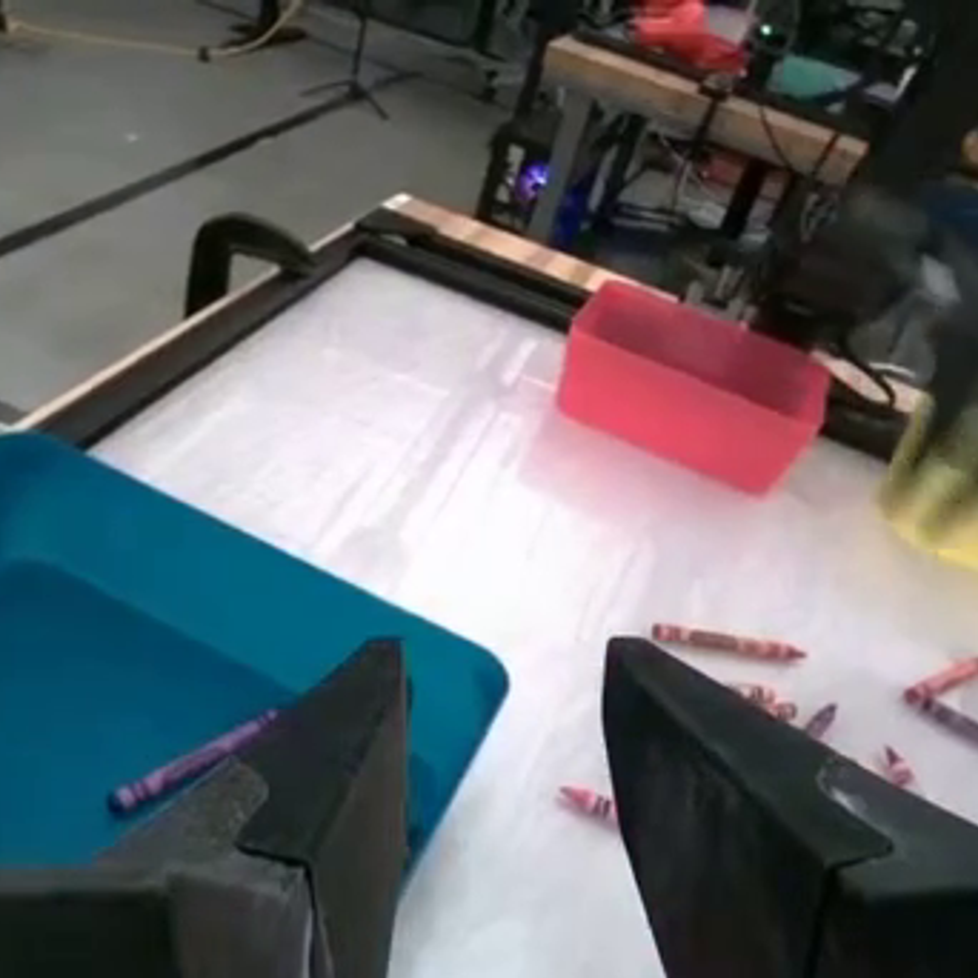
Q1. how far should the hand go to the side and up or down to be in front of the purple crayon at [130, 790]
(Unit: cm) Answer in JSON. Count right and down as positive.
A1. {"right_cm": -12.5, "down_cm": 16.6}

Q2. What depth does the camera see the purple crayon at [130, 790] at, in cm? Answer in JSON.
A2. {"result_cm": 36.5}

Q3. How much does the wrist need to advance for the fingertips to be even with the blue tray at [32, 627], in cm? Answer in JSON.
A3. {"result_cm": 28.1}

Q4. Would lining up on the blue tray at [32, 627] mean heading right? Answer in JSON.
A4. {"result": false}

